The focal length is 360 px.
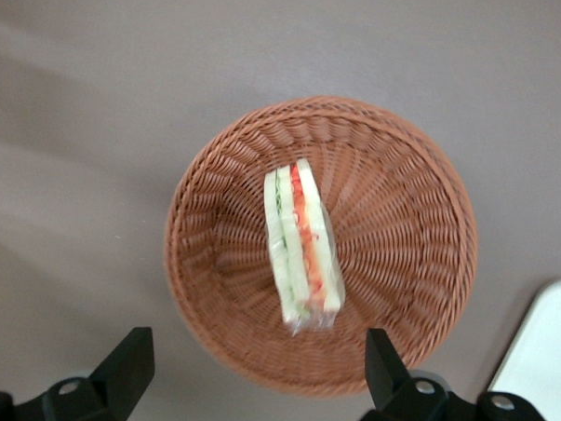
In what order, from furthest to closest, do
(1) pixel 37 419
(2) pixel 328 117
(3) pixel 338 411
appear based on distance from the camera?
(3) pixel 338 411
(2) pixel 328 117
(1) pixel 37 419

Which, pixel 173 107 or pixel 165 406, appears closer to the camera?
pixel 173 107

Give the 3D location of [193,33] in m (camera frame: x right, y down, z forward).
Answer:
(-0.086, -0.176, 0.364)

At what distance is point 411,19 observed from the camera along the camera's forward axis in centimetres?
34.7

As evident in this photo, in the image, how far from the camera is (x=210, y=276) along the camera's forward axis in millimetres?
385

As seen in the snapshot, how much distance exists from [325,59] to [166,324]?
0.338 meters

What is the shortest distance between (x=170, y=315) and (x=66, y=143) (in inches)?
8.64

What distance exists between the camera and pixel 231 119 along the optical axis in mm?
375

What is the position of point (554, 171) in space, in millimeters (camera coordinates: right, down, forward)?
(280, -39, 360)

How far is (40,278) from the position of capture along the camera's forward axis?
421 mm

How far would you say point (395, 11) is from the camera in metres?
0.347

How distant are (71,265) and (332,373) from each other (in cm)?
31.6

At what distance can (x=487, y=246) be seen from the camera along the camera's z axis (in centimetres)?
37.7

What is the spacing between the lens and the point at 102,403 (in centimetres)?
10.6

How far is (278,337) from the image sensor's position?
1.293 ft

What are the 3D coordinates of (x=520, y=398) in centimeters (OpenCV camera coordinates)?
(6.4, 5.0, 9.3)

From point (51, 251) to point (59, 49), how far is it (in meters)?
0.218

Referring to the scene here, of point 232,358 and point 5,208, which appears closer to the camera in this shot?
point 232,358

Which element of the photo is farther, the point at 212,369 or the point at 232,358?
the point at 212,369

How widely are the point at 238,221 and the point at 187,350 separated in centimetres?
17.3

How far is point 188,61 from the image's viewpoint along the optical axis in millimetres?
369

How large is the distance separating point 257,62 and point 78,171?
8.86 inches

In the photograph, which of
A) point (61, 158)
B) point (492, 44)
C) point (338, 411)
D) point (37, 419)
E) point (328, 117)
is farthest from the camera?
point (338, 411)
